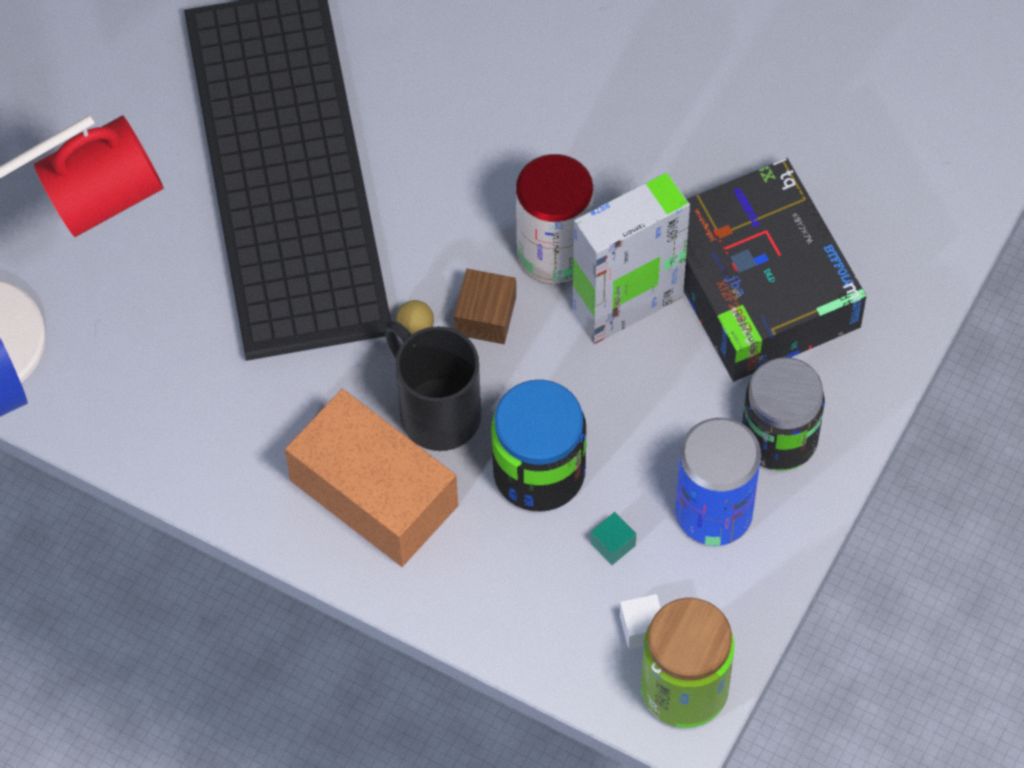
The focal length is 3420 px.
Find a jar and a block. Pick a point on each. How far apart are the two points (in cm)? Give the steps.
Jar: at (785, 412), depth ≈ 283.3 cm
Block: at (613, 538), depth ≈ 286.0 cm
Difference in the image plane ≈ 17.7 cm
Depth difference = 286.0 - 283.3 = 2.7 cm
Distance = √(difference in the image plane² + depth difference²) = √(17.7² + 2.7²) = 17.9 cm
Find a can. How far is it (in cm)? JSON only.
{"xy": [550, 215], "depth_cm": 288.8}
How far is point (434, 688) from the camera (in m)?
3.662
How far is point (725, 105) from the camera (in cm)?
307.4
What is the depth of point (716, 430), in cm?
279.8
